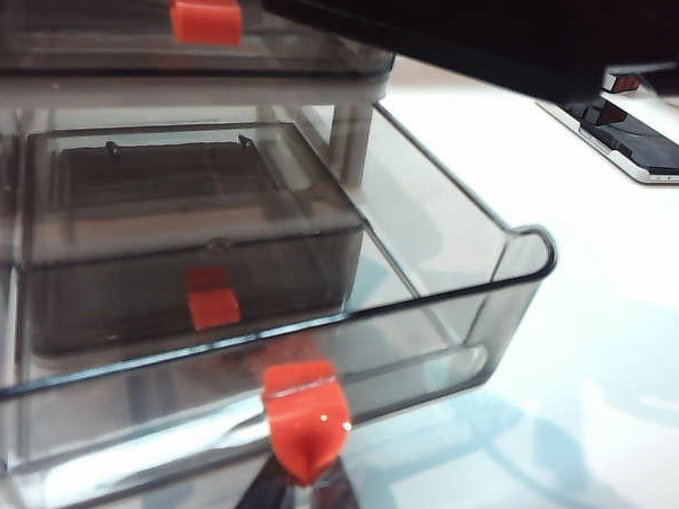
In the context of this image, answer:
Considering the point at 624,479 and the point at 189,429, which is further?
the point at 624,479

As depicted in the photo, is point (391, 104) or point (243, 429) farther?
point (391, 104)

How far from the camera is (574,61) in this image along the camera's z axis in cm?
8.9

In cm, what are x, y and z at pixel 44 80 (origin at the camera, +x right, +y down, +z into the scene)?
(-7.9, -4.6, 14.0)

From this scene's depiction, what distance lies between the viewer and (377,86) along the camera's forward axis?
0.546ft

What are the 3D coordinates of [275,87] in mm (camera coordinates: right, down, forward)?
(-19, -51, 157)

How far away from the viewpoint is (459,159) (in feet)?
1.257

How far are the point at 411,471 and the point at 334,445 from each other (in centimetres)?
9.4

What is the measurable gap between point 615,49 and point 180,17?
98mm

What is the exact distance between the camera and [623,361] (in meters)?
0.230

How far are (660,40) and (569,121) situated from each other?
1.387 ft

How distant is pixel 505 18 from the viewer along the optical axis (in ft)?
0.331

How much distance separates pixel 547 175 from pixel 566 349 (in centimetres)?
18.8

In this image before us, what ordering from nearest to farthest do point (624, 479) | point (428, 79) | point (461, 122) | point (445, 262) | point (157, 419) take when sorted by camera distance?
1. point (157, 419)
2. point (624, 479)
3. point (445, 262)
4. point (461, 122)
5. point (428, 79)

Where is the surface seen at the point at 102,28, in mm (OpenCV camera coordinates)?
(-62, -60, 138)

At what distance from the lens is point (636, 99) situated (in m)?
0.570

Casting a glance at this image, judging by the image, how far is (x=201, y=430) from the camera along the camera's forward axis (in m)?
0.106

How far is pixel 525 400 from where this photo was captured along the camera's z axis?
206mm

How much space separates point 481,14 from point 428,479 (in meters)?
0.143

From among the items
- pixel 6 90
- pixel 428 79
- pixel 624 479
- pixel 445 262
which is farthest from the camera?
pixel 428 79

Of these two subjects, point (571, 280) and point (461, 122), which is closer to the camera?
point (571, 280)

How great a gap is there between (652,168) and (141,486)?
417 millimetres

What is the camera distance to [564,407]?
0.205 meters
